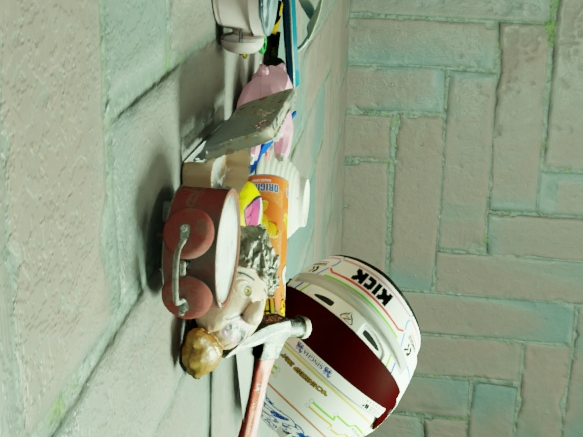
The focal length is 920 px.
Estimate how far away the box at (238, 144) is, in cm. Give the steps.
Opposite edges: (294, 89), (198, 187)
Real size parallel to the image plane ≈ 14.9 cm
Size in the image = √((294 − 198)² + (187 − 89)²) = 137 px
Depth = focal length × real size ÷ size in the image = 920 × 14.9 ÷ 137 = 100.1 cm
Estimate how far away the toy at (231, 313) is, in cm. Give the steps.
Opposite edges: (268, 233), (192, 376)
Real size parallel to the image plane ≈ 16.8 cm
Size in the image = √((268 − 192)² + (376 − 233)²) = 162 px
Depth = focal length × real size ÷ size in the image = 920 × 16.8 ÷ 162 = 95.4 cm
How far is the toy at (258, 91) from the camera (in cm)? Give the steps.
Opposite edges: (270, 65), (254, 160)
Real size parallel to the image plane ≈ 12.7 cm
Size in the image = √((270 − 254)² + (160 − 65)²) = 96 px
Depth = focal length × real size ÷ size in the image = 920 × 12.7 ÷ 96 = 121.7 cm
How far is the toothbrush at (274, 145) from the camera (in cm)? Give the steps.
Opposite edges: (296, 110), (250, 173)
Real size parallel to the image plane ≈ 10.9 cm
Size in the image = √((296 − 250)² + (173 − 110)²) = 78 px
Depth = focal length × real size ÷ size in the image = 920 × 10.9 ÷ 78 = 128.6 cm
